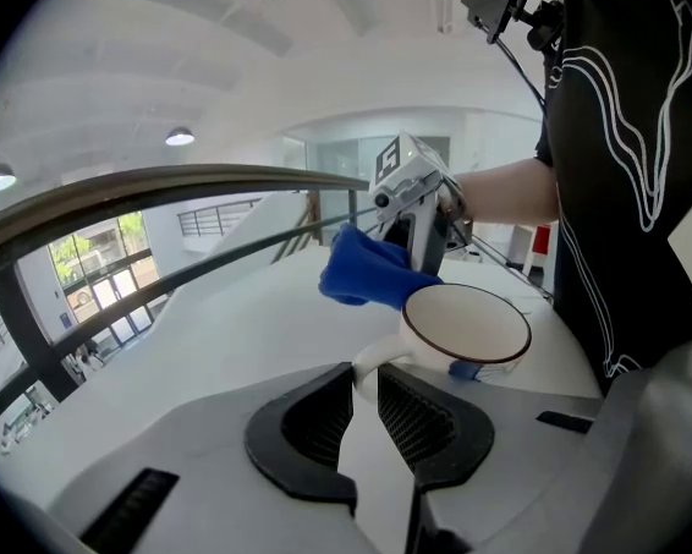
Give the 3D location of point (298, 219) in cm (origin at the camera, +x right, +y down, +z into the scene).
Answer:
(-73.5, -88.6, 276.9)

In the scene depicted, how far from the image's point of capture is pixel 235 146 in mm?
3100

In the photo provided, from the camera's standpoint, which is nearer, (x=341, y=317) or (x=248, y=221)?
(x=341, y=317)

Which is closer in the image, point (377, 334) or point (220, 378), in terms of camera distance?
point (220, 378)

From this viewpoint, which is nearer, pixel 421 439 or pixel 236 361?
pixel 421 439

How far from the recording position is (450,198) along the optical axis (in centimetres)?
18.3

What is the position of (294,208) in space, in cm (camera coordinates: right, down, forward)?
(-78.9, -102.4, 265.1)

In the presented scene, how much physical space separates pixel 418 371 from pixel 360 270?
0.234ft

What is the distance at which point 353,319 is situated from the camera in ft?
0.880

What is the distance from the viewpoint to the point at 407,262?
15.1cm

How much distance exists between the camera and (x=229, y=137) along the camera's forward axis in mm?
3001

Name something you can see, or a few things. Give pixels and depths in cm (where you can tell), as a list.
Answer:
- white table (209, 329): 24.8 cm
- dark-rimmed white ceramic mug (467, 329)
- blue terry cloth (368, 267): 12.1 cm

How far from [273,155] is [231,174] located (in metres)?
3.856

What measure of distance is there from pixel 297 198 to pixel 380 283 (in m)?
2.952

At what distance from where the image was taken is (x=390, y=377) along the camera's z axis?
8.7 centimetres

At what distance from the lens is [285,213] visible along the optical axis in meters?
2.515

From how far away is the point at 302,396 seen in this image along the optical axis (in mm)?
66

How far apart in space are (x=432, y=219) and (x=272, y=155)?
169.08 inches
